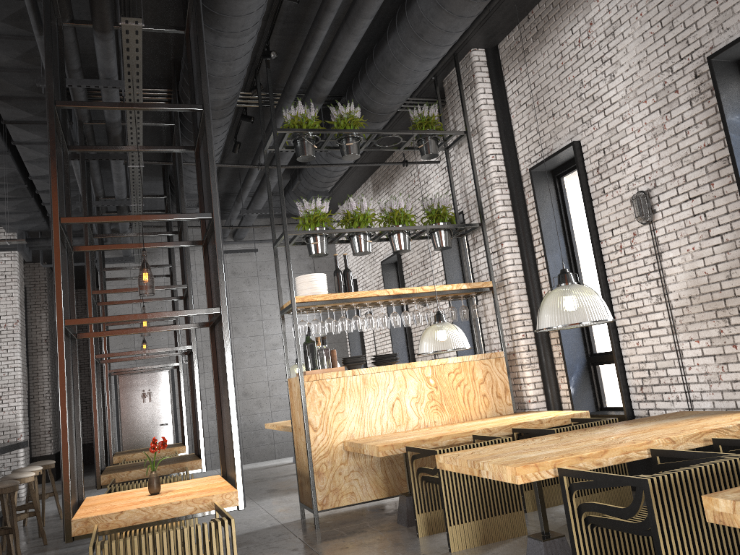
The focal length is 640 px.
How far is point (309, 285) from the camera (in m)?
6.785
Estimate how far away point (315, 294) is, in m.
6.769
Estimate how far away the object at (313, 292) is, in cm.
679.2
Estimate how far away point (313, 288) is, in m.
6.781
